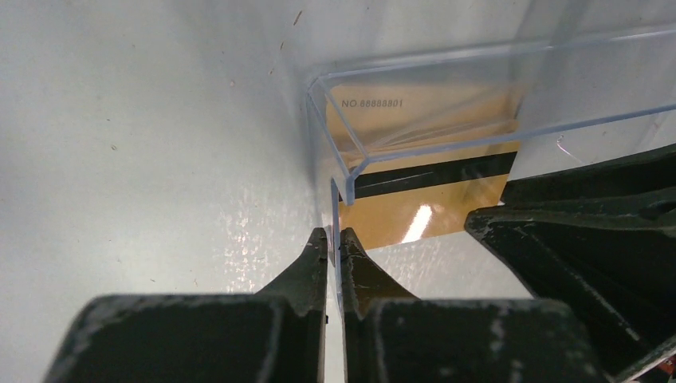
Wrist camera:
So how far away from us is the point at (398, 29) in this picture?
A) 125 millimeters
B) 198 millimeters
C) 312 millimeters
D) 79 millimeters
A
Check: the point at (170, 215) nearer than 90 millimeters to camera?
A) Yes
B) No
B
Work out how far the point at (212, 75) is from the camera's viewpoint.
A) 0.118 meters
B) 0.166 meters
A
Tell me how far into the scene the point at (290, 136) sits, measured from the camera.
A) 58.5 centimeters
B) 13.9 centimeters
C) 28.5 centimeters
B
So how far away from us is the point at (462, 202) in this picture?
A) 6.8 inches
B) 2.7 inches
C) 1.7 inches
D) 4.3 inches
A
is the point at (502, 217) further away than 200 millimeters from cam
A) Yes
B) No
B
